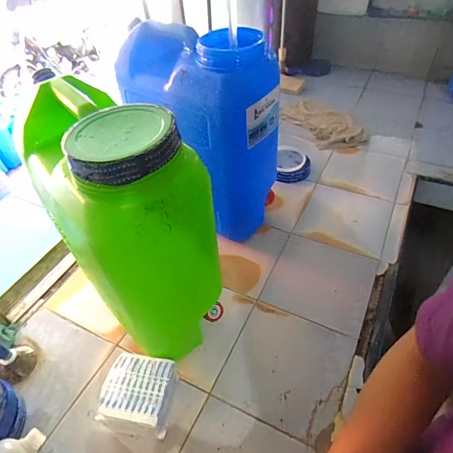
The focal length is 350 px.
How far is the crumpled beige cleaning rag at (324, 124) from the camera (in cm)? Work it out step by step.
Edges: (281, 109), (368, 139)
Real size ~ 29.6 cm
Size in the image = sqrt((368 - 281)**2 + (139 - 109)**2) = 92 px
Distance = focal length * real size / size in the image = 350 * 29.6 / 92 = 112.6 cm
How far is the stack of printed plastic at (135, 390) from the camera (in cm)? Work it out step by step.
Edges: (144, 355), (129, 435)
Real size ~ 13.2 cm
Size in the image = sqrt((144 - 129)**2 + (435 - 355)**2) = 81 px
Distance = focal length * real size / size in the image = 350 * 13.2 / 81 = 57.0 cm
